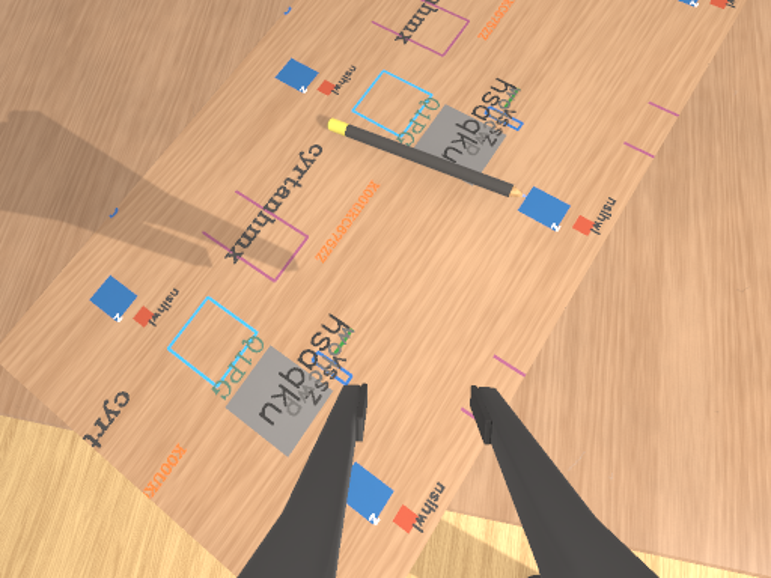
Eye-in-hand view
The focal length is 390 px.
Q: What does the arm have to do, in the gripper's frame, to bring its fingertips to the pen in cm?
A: 1cm right / 9cm up / 12cm forward
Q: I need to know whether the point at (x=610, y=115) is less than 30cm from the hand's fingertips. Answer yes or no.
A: Yes
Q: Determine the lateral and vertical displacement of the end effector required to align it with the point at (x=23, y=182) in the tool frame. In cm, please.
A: 26cm left / 8cm up
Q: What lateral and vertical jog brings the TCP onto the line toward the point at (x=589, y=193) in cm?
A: 11cm right / 7cm up
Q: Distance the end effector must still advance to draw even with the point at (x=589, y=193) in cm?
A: 11cm
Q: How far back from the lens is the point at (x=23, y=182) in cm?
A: 26cm
